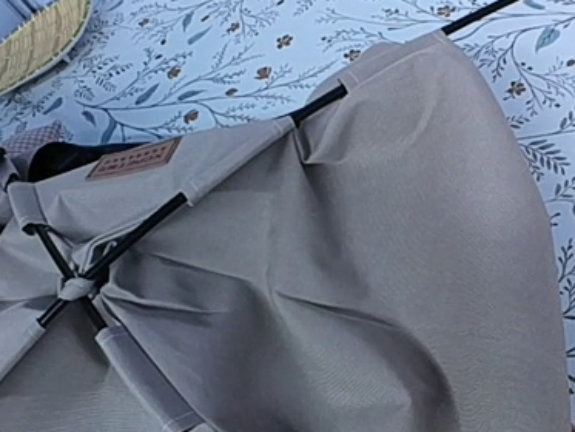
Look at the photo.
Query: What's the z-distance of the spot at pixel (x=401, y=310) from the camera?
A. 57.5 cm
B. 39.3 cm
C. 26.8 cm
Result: C.
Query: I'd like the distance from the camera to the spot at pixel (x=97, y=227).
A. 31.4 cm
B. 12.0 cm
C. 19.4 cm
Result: A.
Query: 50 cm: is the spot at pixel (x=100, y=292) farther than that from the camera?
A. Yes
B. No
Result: B.
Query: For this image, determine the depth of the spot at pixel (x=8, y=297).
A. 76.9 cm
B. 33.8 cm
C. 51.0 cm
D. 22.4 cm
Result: B.
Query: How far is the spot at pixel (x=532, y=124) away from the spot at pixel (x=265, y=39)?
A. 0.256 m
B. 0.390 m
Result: A.
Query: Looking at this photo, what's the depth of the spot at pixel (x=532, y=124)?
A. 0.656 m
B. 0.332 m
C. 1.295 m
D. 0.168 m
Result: B.
